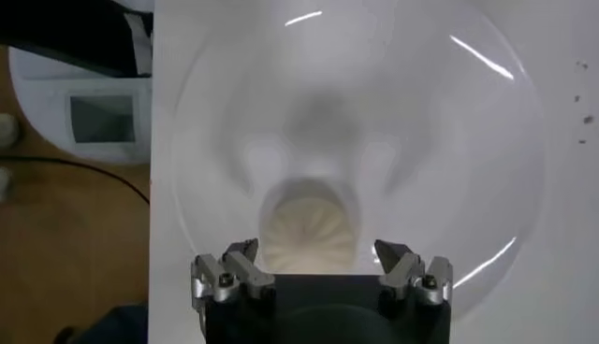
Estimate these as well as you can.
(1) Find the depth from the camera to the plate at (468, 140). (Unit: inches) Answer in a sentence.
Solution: From the viewpoint of this photo, the plate at (468, 140) is 11.0 inches away.
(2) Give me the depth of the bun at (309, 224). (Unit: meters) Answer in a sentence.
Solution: Looking through the camera, the bun at (309, 224) is about 0.244 meters away.
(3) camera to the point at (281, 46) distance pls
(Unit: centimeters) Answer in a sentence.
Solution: The camera is separated from the point at (281, 46) by 27.1 centimeters.
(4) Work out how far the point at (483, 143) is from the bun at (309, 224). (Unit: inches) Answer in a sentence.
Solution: The estimated distance from the bun at (309, 224) to the point at (483, 143) is 6.9 inches.
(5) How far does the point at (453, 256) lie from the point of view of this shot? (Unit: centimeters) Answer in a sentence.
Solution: The camera sees the point at (453, 256) at a depth of 27.9 centimeters.
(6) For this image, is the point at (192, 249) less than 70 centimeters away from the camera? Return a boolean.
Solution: true
